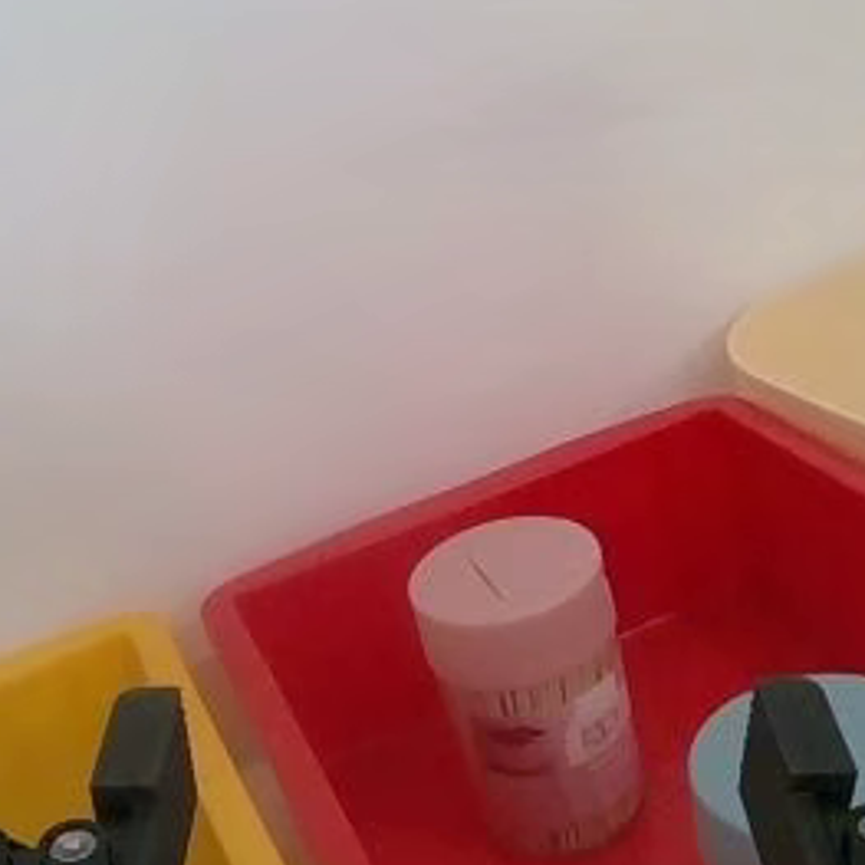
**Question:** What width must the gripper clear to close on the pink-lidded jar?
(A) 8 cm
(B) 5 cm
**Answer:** B

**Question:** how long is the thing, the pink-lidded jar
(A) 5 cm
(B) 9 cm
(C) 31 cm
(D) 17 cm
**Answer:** B

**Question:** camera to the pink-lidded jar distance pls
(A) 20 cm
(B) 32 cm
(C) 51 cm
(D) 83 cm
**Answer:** B

